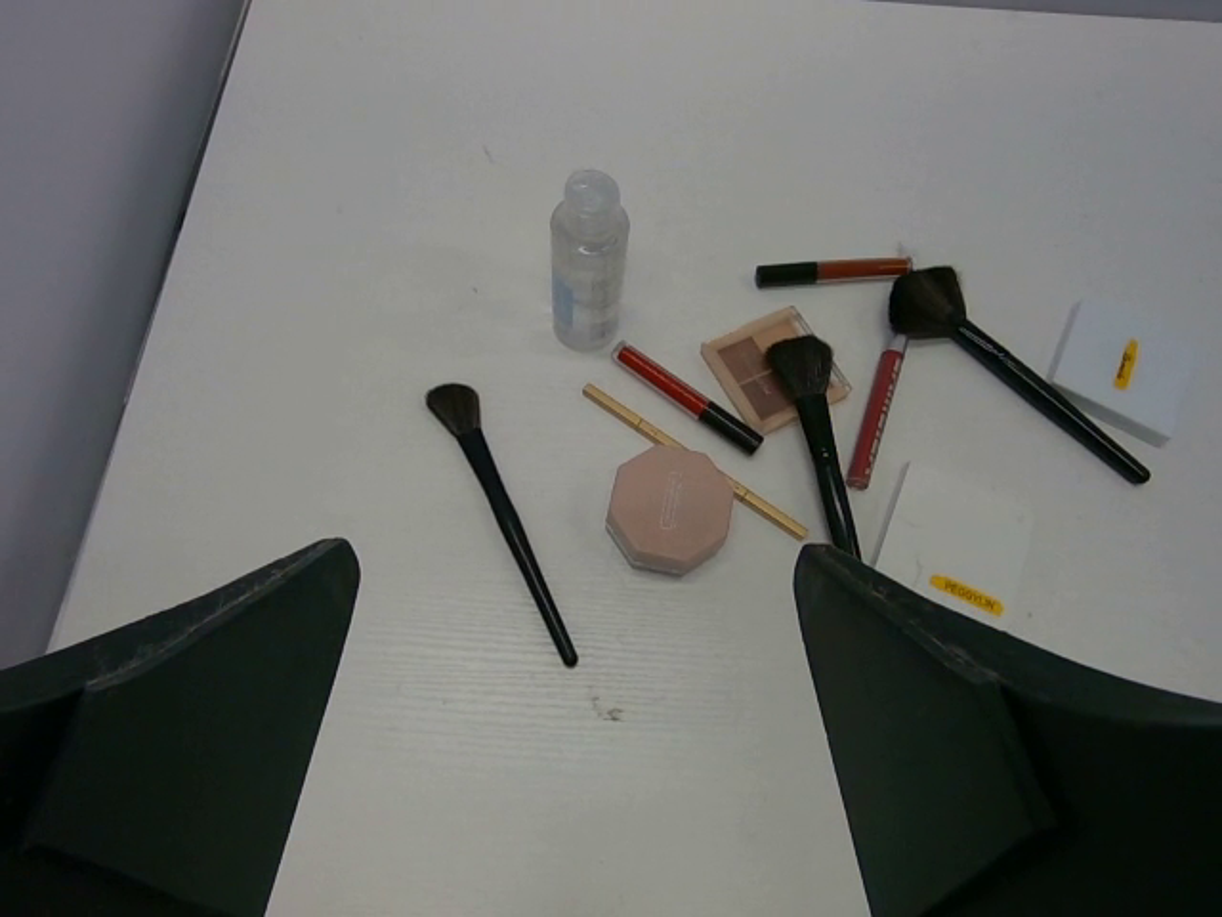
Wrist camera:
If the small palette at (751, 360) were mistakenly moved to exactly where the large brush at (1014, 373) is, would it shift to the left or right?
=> right
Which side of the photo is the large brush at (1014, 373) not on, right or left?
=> left
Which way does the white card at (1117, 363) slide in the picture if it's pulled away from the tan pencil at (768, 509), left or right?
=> right
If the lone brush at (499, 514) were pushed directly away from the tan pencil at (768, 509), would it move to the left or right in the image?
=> left
